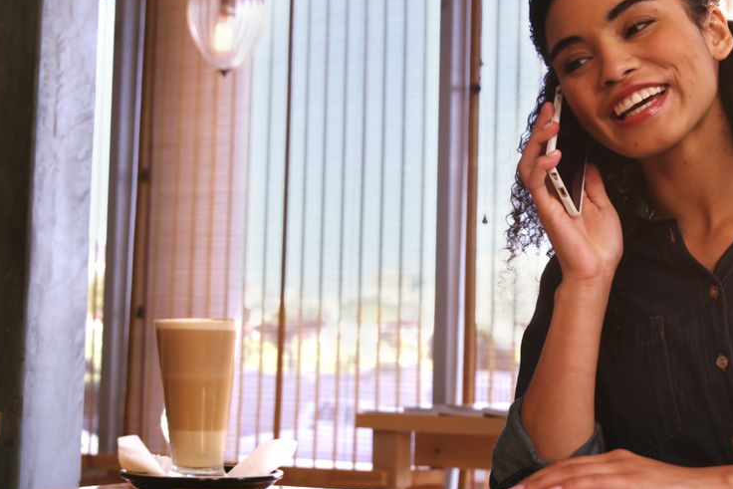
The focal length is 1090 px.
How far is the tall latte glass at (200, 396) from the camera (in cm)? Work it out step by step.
Edge pixels: (195, 318), (195, 475)
Physical span ≈ 17.9 cm
Apparent span = 475 - 318 = 157 px
Distance = focal length * physical span / apparent span = 1090 * 17.9 / 157 = 124.3 cm
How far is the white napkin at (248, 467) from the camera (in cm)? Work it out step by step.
Edge pixels: (117, 454), (291, 459)
Physical span ≈ 18.8 cm
Apparent span = sqrt((291 - 117)^2 + (459 - 454)^2) = 174 px
Distance = focal length * physical span / apparent span = 1090 * 18.8 / 174 = 117.8 cm
